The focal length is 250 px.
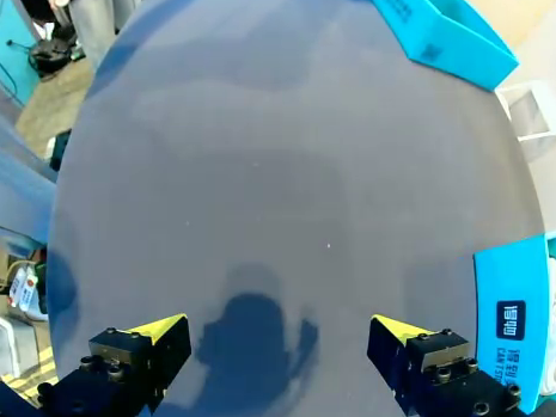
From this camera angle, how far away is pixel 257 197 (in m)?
0.297

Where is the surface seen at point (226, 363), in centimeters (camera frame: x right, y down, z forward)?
(-5.8, 17.2, 23.7)

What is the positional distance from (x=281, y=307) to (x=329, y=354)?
0.264 feet

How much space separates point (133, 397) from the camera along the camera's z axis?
0.166 feet

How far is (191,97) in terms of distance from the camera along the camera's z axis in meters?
0.337

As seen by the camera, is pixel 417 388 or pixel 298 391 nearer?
pixel 417 388

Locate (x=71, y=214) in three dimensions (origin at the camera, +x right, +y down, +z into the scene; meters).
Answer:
(-0.295, 0.001, 0.270)

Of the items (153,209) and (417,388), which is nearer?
(417,388)

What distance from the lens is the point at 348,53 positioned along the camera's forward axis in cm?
39.8

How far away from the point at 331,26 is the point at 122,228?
1.756 ft

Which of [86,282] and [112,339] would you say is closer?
[112,339]

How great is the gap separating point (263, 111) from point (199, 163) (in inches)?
4.55

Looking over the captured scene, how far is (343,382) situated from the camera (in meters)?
0.239

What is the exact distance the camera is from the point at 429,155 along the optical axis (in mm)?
342

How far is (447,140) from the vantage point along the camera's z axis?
0.358m

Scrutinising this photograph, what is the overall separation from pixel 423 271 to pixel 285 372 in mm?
218

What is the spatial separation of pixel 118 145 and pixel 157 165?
82mm

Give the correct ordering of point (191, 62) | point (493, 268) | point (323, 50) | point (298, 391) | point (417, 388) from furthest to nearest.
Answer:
1. point (323, 50)
2. point (191, 62)
3. point (493, 268)
4. point (298, 391)
5. point (417, 388)

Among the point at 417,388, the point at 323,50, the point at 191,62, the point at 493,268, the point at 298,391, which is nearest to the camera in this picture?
the point at 417,388

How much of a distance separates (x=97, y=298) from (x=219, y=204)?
0.661 feet

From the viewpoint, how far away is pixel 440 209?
0.316 metres

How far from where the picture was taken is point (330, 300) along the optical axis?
10.56 inches

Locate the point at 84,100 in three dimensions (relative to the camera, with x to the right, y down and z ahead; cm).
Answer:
(-35.3, -20.6, 32.9)
